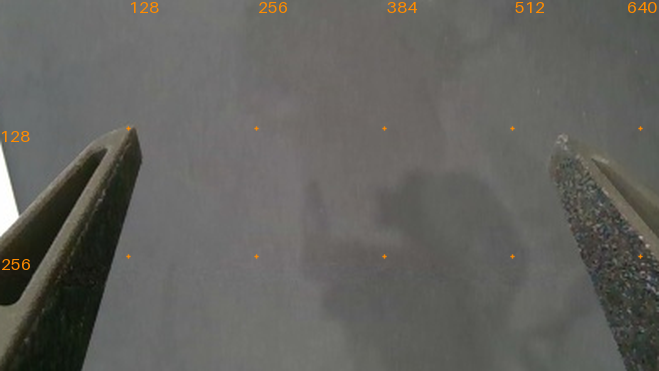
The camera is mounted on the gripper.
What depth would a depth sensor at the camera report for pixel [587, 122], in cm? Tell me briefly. The camera is 31.3 cm from pixel [587, 122].
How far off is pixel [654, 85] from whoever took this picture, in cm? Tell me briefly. 30.6 cm, roughly.
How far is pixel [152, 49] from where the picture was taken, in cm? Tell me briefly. Roughly 35.3 cm.
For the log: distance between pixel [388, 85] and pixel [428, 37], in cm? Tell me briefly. It comes to 3.6 cm.
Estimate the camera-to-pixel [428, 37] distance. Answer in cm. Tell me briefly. Depth: 32.5 cm.
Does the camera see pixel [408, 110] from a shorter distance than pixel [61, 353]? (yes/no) no
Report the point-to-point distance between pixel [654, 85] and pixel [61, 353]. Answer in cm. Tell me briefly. 32.4 cm or so.
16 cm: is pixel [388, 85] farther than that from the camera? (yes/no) yes
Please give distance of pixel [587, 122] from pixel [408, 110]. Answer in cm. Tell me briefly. About 9.9 cm.
